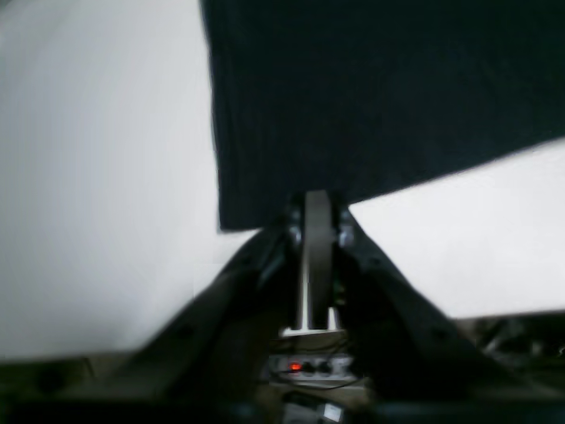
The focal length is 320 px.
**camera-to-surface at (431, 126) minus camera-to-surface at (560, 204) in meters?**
The surface at (431, 126) sits 0.033m further back.

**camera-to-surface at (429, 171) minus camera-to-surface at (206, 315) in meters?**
The surface at (429, 171) sits 0.102m further back.

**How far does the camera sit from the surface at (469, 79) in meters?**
Looks like 0.172m.

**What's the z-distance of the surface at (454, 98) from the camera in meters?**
Close to 0.174m.

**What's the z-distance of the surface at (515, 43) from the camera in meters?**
0.166m.

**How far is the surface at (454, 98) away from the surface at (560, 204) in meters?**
It's about 0.078m.

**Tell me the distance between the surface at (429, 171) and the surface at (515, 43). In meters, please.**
Close to 0.086m.

